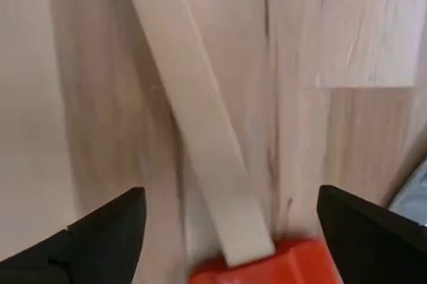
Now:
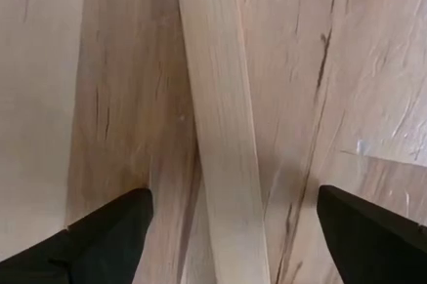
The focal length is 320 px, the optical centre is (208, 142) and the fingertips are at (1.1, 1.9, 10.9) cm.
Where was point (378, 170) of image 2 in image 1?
[342, 100]
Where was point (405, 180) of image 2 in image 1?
[370, 104]
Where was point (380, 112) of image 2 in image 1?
[329, 46]
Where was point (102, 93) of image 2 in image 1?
[81, 80]
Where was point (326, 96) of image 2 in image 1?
[277, 41]
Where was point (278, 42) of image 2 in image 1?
[222, 3]
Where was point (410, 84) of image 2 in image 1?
[351, 14]
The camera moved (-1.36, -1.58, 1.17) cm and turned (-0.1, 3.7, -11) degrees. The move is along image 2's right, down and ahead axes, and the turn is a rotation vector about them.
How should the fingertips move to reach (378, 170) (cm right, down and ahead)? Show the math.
Match in image 1: (342, 100)
Lens distortion: small
With the camera's turn undone = (342, 100) rotated by (0.1, -3.7, 11) degrees = (324, 124)
Disparity in x = 324 − 378 = -54 px
Pixels from centre = 324 − 208 = 116 px
Depth = (focal length × move right − pixels from centre × move ahead) ÷ disparity = (320 × (-1.36) − 116 × 1.17) ÷ (-54) = (-435.2 − 135.72) ÷ (-54) = -570.92 ÷ (-54) = 10.6 cm
Right of the camera = (x − centre x) × depth ÷ focal length = (378 − 208) × 10.6 ÷ 320 = 5.6 cm
Down from the camera = (y − centre y) × depth ÷ focal length = (170 − 142) × 10.6 ÷ 320 = 0.9 cm
From the fingertips = (right, down, depth) − fingertips = (5.6, 0.9, 10.6) − (1.1, 1.9, 10.9) = (4.5, -1.0, -0.3) cm
Would the fingertips close on that exact spot? maybe
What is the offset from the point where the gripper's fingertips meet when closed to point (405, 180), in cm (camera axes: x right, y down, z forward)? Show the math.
Match in image 1: (370, 104)
Lens distortion: small
With the camera's turn undone = (370, 104) rotated by (0.1, -3.7, 11) degrees = (349, 133)
Disparity in x = 349 − 405 = -56 px
Pixels from centre = 349 − 208 = 141 px
Depth = (focal length × move right − pixels from centre × move ahead) ÷ disparity = (320 × (-1.36) − 141 × 1.17) ÷ (-56) = (-435.2 − 164.97) ÷ (-56) = -600.17 ÷ (-56) = 10.7 cm
Right of the camera = (x − centre x) × depth ÷ focal length = (405 − 208) × 10.7 ÷ 320 = 6.6 cm
Down from the camera = (y − centre y) × depth ÷ focal length = (180 − 142) × 10.7 ÷ 320 = 1.3 cm
From the fingertips = (right, down, depth) − fingertips = (6.6, 1.3, 10.7) − (1.1, 1.9, 10.9) = (5.5, -0.6, -0.2) cm
Would the fingertips close on that exact spot? no
